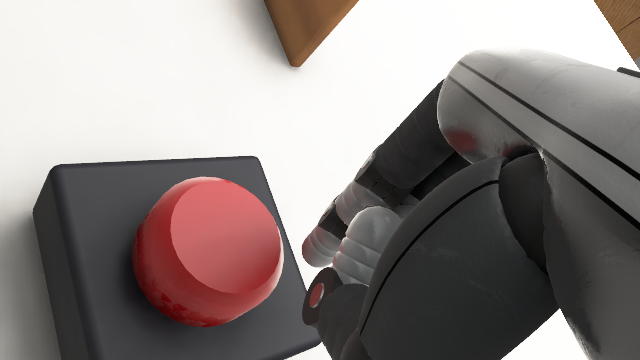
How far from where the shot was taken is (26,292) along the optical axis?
0.190 metres

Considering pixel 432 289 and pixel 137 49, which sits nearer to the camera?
pixel 432 289

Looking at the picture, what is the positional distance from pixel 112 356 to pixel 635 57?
368.2 centimetres

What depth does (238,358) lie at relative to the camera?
18.3 cm

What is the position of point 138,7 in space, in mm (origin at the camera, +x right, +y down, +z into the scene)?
(-104, -98, 289)

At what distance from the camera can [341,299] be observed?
0.411 feet

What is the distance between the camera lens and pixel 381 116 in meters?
0.380

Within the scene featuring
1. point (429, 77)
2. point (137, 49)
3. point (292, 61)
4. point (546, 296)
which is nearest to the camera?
point (546, 296)

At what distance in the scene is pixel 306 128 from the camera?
0.324m

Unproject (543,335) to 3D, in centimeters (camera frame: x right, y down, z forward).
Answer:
(16.3, 11.3, 36.9)

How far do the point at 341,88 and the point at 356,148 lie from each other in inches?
2.01

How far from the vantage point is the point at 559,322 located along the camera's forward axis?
0.390 m

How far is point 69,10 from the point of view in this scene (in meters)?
0.261

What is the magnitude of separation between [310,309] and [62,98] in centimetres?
16.9

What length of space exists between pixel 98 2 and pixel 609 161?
27.7cm

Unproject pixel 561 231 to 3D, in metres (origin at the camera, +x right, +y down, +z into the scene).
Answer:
(0.034, 0.007, 0.070)

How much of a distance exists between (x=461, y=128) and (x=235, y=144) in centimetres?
18.9

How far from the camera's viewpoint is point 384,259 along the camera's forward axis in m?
0.097

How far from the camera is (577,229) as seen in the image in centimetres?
6.7

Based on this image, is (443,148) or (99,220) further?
(99,220)

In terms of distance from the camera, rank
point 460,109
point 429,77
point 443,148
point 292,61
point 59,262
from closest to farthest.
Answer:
point 460,109, point 443,148, point 59,262, point 292,61, point 429,77

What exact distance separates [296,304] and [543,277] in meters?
0.141
